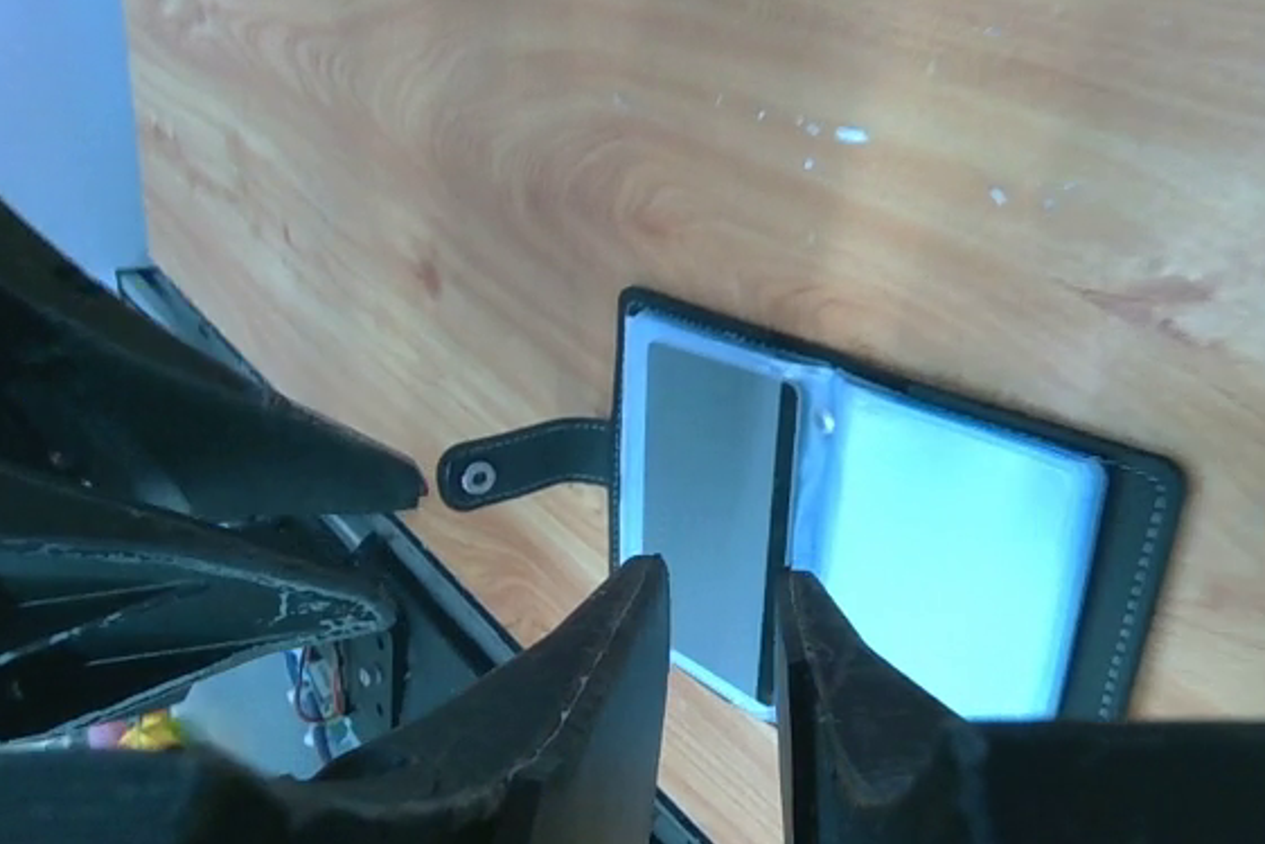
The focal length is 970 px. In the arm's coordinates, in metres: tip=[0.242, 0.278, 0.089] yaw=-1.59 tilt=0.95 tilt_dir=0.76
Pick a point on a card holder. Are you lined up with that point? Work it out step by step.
Card holder: pixel (975, 520)
Going straight down, the gripper lands at: (962, 491)
Error right in the picture ≈ 0.003 m
Error up in the picture ≈ -0.005 m
Picture right, in the arm's axes = (cos(yaw), sin(yaw)) = (cos(-1.59), sin(-1.59)) = (-0.019, -1.000)
Picture up, in the arm's axes = (-sin(yaw), cos(yaw)) = (1.000, -0.019)
Move = error right × picture right + error up × picture up = 0.003 × (-0.019, -1.000) + (-0.005) × (1.000, -0.019) = (-0.005, -0.003) m
New position = tip + move = (0.242, 0.278) + (-0.005, -0.003) = (0.237, 0.275) m
Length of the move = √((-0.005)² + (-0.003)²) = 0.006 m
Lined up (within 0.02 m)? 0.006 < 0.02, so yes
